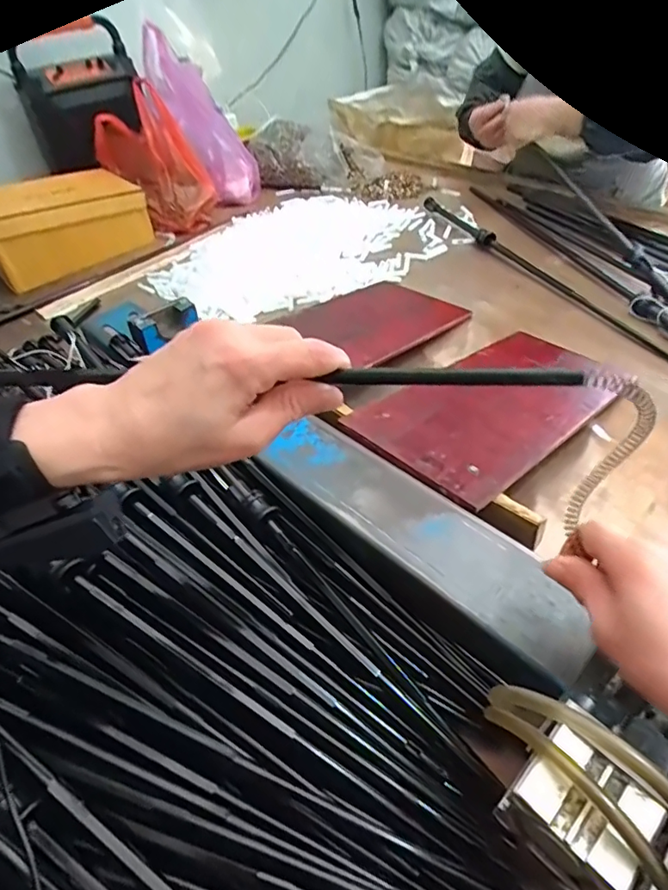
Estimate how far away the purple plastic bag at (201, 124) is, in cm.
104.0
